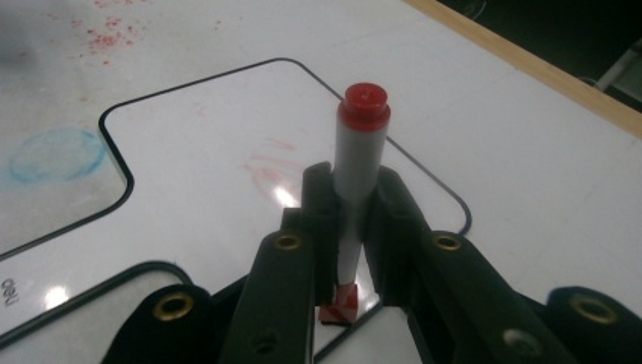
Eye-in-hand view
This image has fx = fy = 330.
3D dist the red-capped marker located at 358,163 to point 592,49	170 cm
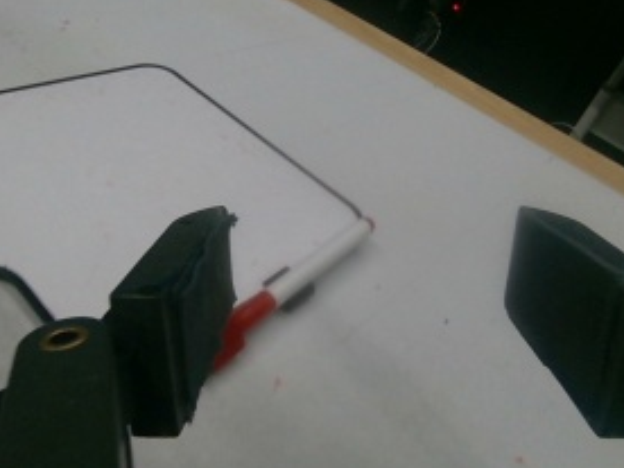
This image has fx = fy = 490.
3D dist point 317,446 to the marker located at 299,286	7 cm
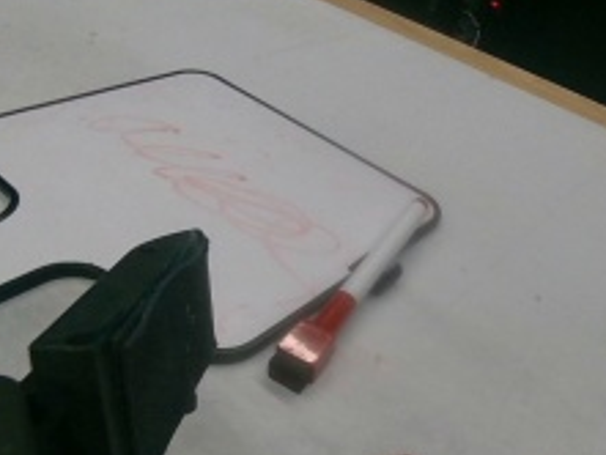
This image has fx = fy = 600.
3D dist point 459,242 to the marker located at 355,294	8 cm
